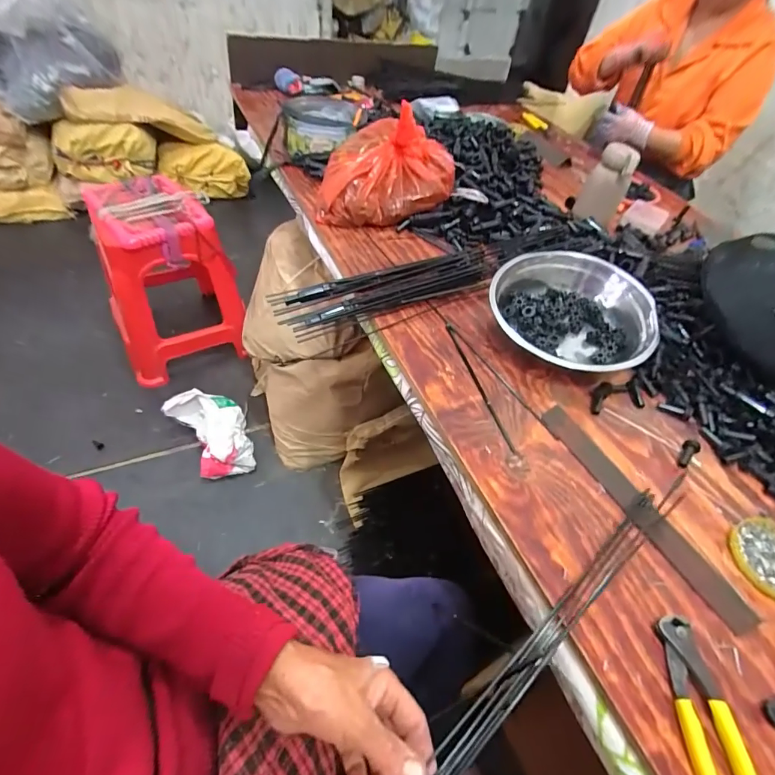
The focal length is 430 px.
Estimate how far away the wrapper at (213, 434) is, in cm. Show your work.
Endpoints: (189, 390), (240, 474)
Real size ~ 28.6 cm
Size in pixels = sqrt((240 - 189)**2 + (474 - 390)**2) = 98 px
Depth = focal length * real size / size in pixels = 430 * 28.6 / 98 = 125.5 cm
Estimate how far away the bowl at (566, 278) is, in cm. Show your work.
Endpoints: (488, 289), (659, 332)
Real size ~ 24.6 cm
Size in pixels = sqrt((659 - 488)**2 + (332 - 289)**2) = 176 px
Depth = focal length * real size / size in pixels = 430 * 24.6 / 176 = 60.1 cm
